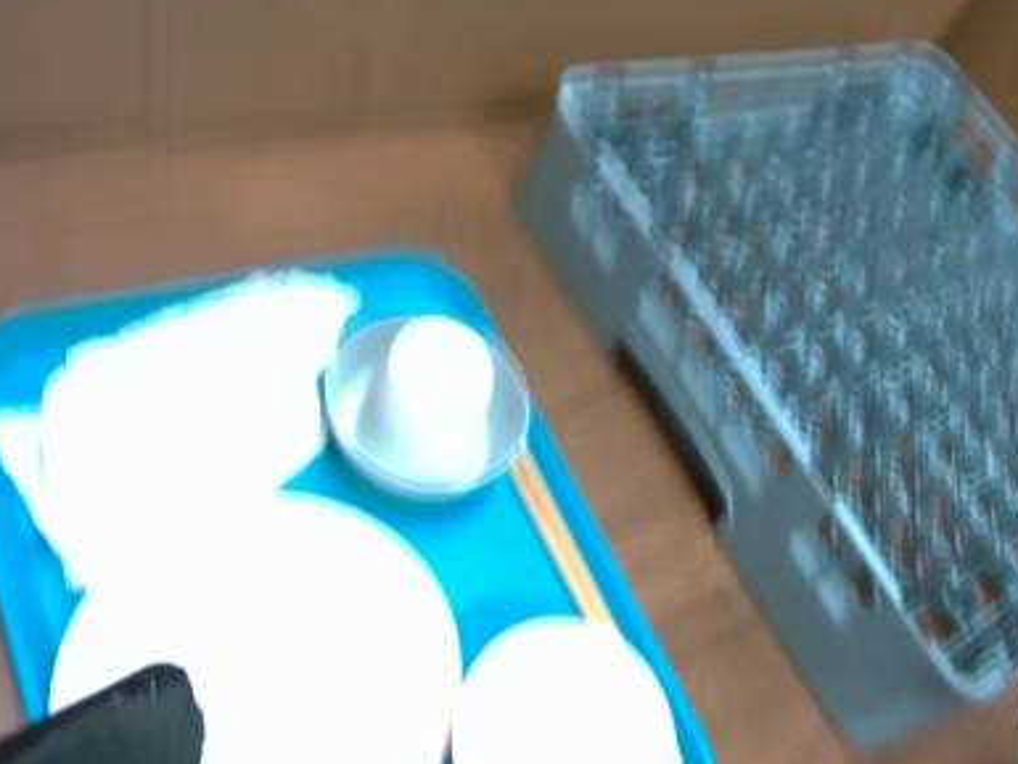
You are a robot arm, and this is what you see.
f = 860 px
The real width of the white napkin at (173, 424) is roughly 11.2 centimetres.
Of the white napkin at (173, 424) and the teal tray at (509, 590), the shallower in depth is the white napkin.
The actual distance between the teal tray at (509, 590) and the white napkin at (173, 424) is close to 20.5 centimetres.
